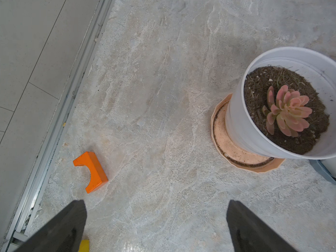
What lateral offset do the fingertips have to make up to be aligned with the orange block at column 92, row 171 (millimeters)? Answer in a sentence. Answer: The off-center distance of the orange block at column 92, row 171 from the gripper centerline is 107 millimeters left.
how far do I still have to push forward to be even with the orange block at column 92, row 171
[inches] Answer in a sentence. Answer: The orange block at column 92, row 171 lies ahead of the gripper tips, along the gripper axis, by 5.5 inches.
